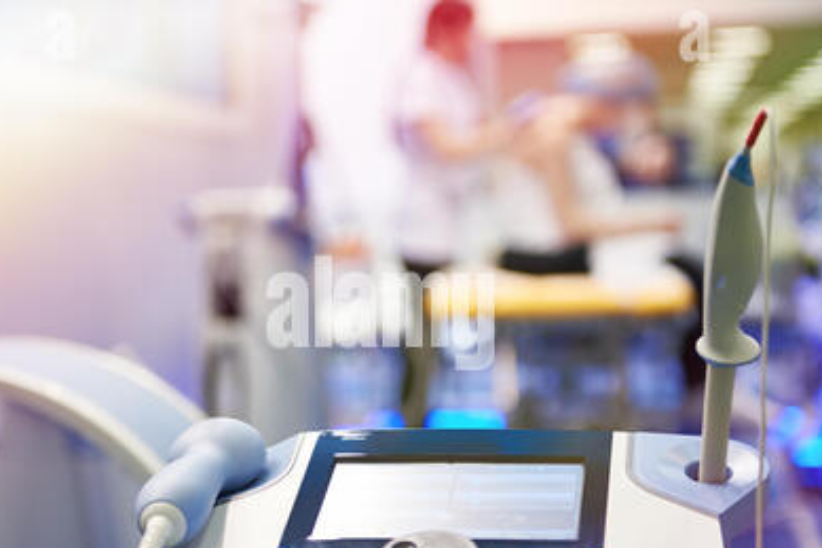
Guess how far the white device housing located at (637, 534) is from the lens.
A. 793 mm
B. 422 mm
A.
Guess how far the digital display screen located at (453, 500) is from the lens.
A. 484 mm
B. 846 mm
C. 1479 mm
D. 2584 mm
B.
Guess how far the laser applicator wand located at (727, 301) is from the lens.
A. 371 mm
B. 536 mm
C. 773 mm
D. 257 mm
C.
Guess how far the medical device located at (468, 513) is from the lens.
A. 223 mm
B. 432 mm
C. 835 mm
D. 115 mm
C.
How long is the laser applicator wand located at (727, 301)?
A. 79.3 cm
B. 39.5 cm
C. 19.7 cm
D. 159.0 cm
C.
